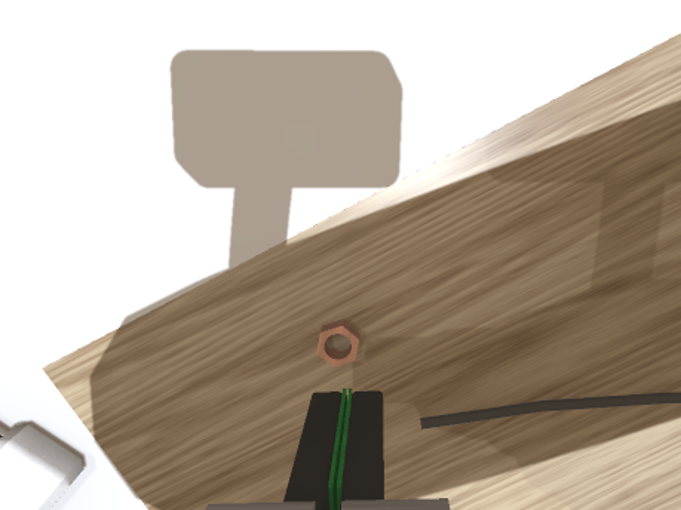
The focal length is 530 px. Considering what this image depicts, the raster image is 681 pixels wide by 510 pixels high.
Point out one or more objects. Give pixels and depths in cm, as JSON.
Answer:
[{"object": "charger", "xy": [6, 478], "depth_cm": 18.0}, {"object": "nut", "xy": [333, 355], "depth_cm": 17.7}]

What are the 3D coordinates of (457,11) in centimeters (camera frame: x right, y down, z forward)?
(3.5, -7.2, 15.6)

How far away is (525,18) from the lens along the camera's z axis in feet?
0.511

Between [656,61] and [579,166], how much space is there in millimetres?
38

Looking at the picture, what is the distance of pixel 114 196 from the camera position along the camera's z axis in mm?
174

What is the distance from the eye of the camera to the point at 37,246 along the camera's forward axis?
0.586 ft

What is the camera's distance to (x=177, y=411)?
7.44 inches

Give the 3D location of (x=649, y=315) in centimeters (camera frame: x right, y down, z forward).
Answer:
(10.6, 2.1, 17.3)

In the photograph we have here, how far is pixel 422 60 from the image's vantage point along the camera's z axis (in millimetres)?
160

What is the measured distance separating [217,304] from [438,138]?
0.294 feet

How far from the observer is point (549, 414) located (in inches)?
7.19

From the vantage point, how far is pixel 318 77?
16.3 cm

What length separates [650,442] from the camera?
0.183 m
